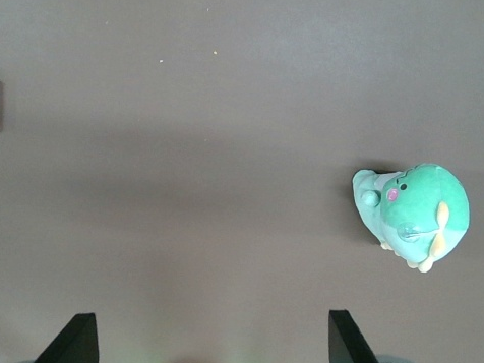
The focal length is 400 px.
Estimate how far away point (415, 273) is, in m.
0.657
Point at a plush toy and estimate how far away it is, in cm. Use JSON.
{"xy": [414, 208], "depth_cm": 46.0}
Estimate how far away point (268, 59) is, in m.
0.589
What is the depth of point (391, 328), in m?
0.683
